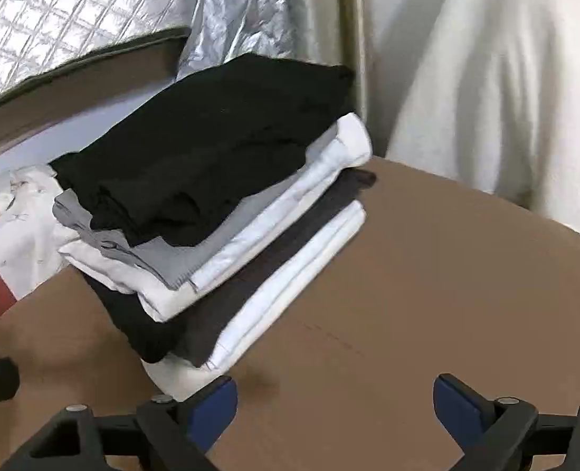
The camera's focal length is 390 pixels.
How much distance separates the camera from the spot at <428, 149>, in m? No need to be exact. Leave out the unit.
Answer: 0.94
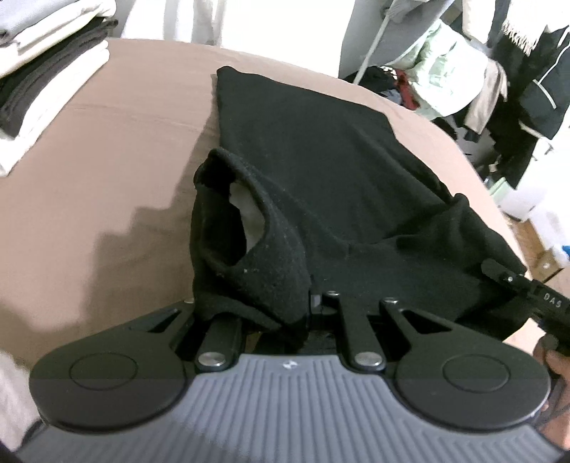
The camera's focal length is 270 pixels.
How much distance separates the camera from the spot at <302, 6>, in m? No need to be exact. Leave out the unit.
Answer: 0.66
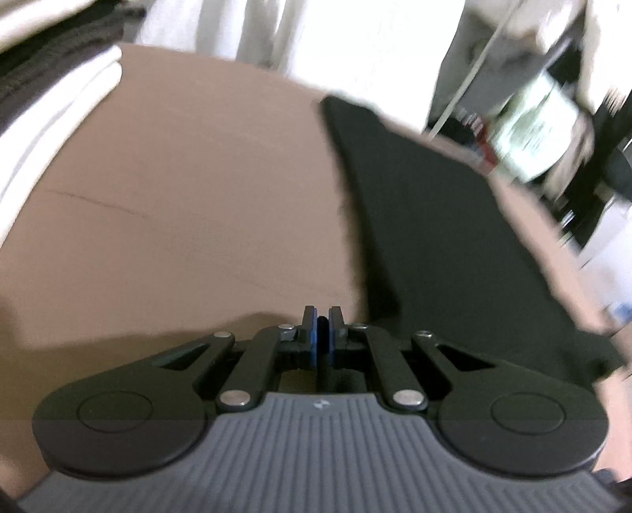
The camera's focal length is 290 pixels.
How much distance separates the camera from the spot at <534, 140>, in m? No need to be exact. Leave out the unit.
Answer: 0.86
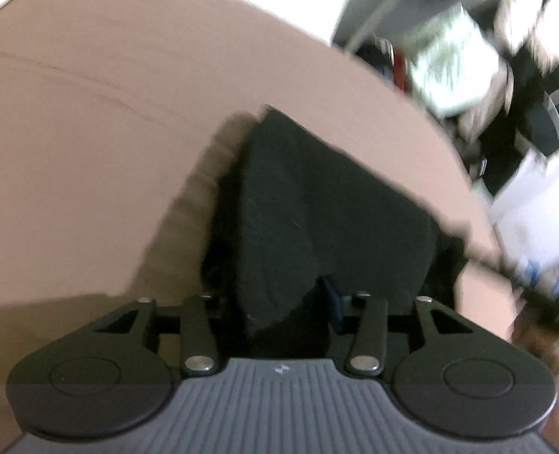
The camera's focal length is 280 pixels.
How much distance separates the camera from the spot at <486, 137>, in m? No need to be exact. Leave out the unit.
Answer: 1.16
